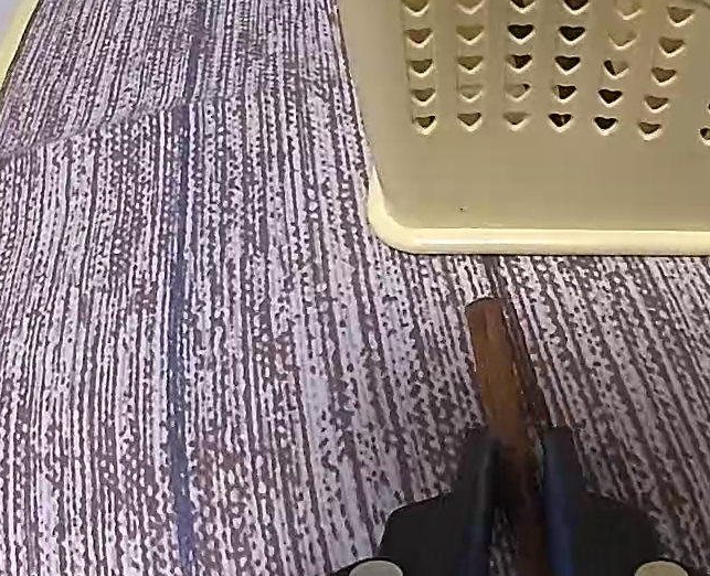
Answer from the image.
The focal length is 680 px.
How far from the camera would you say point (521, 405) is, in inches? 5.1 in
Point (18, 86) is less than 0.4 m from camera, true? yes
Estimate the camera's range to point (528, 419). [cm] 12.8 cm
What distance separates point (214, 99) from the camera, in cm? 20.0 cm
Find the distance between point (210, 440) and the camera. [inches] 5.4 in
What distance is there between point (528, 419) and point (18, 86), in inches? 8.6 in
